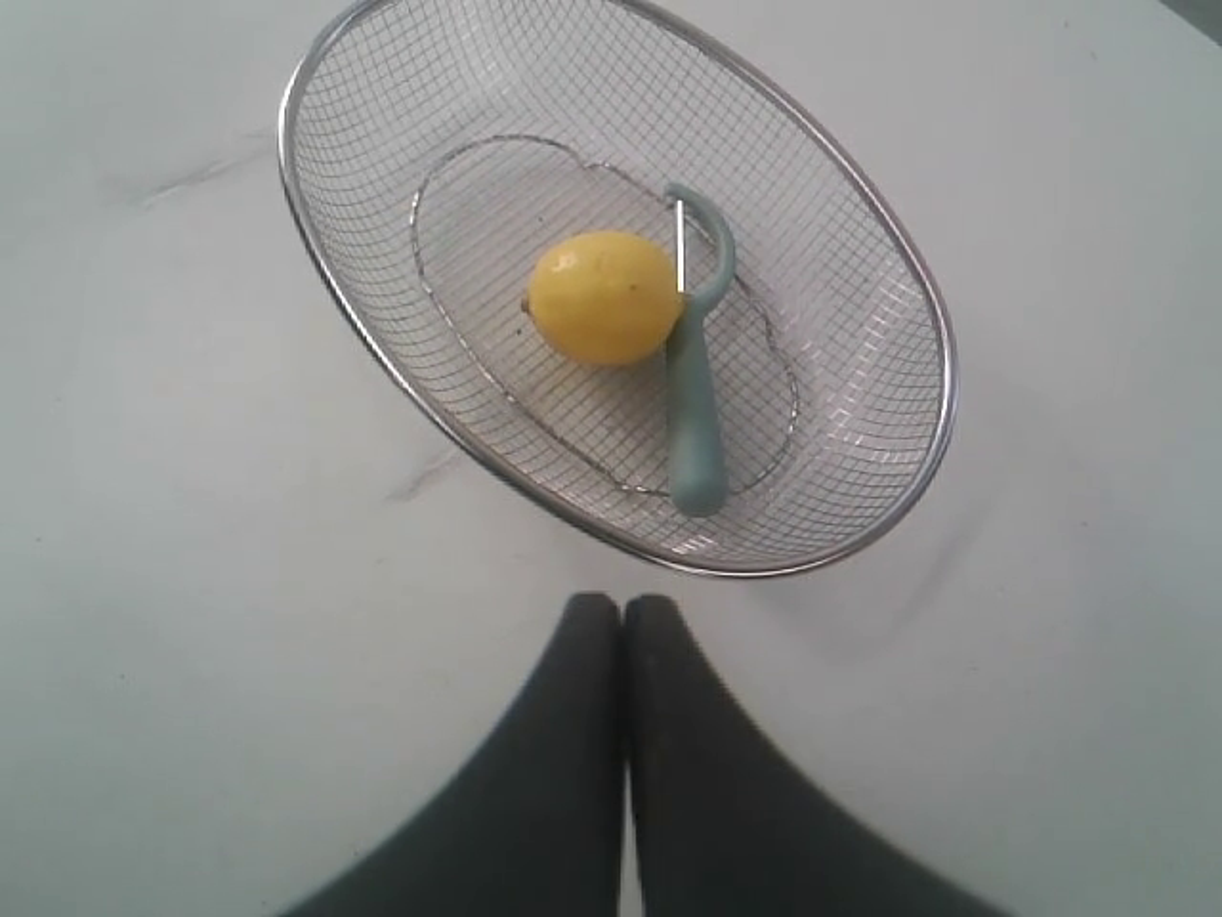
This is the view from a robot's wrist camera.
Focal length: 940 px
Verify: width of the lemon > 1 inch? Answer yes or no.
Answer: Yes.
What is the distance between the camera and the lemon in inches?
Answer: 14.6 inches.
